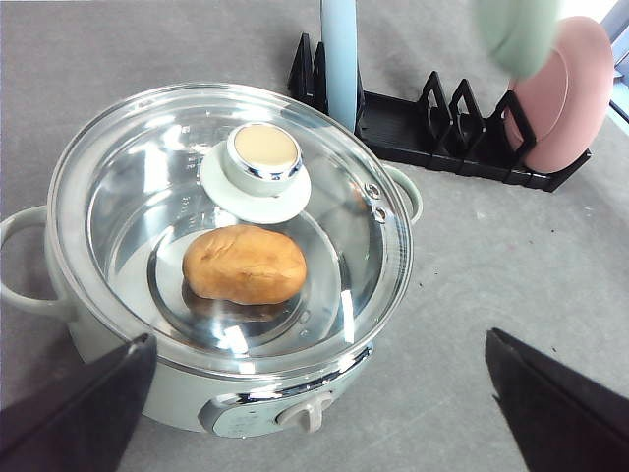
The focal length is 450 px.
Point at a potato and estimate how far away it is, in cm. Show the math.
Location: (246, 265)
Opposite edges: (185, 254), (306, 275)
Size in the image = sqrt((306 - 185)**2 + (275 - 254)**2) = 123 px
Physical size ~ 9.3 cm
Depth = focal length * physical size / size in the image = 450 * 9.3 / 123 = 34.0 cm
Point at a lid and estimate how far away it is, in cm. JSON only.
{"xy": [130, 204], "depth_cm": 34.4}
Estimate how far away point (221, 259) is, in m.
0.330
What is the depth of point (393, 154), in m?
0.595
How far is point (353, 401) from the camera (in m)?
0.399
